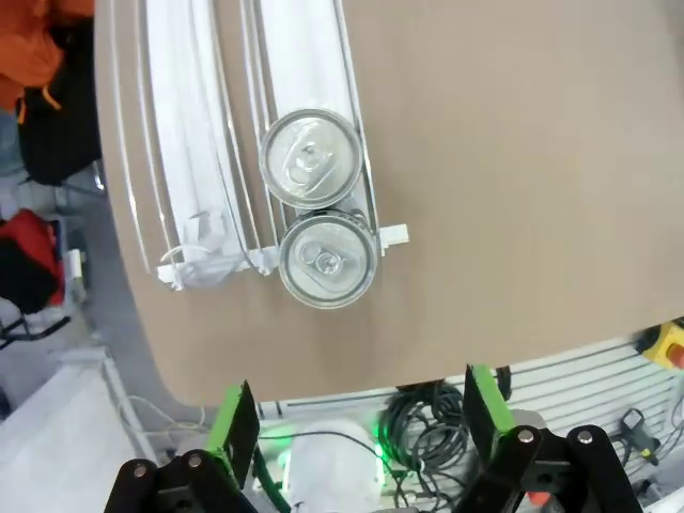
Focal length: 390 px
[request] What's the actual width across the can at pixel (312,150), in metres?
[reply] approx. 0.055 m
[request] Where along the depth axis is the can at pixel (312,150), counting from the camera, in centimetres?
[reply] approx. 19.6 cm
